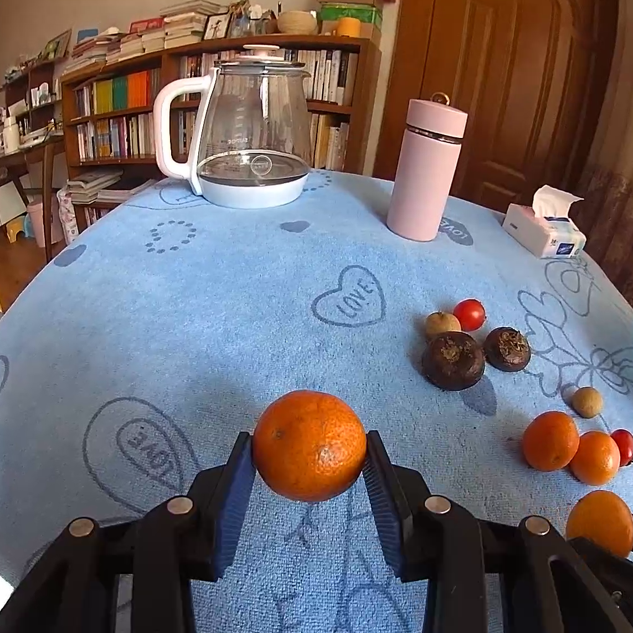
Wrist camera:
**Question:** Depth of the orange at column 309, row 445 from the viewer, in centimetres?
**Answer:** 10.0 cm

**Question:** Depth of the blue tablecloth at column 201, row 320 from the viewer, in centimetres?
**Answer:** 23.2 cm

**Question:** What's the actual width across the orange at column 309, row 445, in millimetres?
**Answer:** 37 mm

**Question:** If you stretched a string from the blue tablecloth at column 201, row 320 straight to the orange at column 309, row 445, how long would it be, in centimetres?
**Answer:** 16.0 cm

